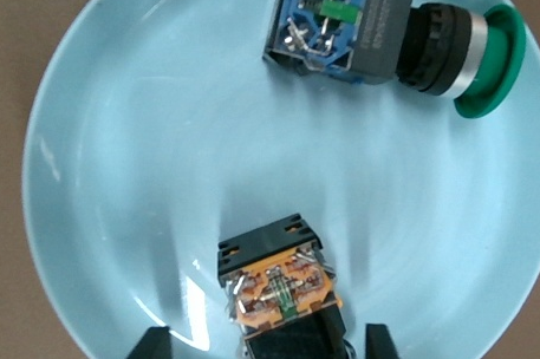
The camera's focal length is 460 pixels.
In this wrist-cam shot, is the light blue plate seen at [153, 180] on the left or the right side of the fingers? Answer: Left
What's the left-right and up-down distance between where the gripper is pointing and the orange switch seen at [277, 291] (cm)? Answer: Right by 0.3 cm, up by 2.4 cm
